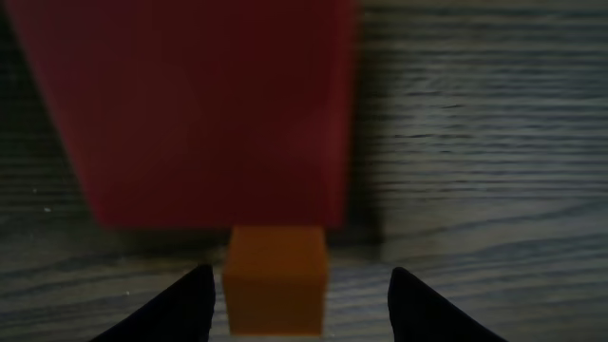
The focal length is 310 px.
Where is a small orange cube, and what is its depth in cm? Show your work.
Location: (275, 278)
Endpoints: (223, 281), (327, 281)
Size in the image = 327 − 223 = 104 px
Physical size ≈ 2.5 cm
Depth = focal length × physical size ÷ size in the image = 310 × 2.5 ÷ 104 = 7.5 cm
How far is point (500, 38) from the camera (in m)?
0.071
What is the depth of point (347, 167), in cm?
8.7
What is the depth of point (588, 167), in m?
0.088
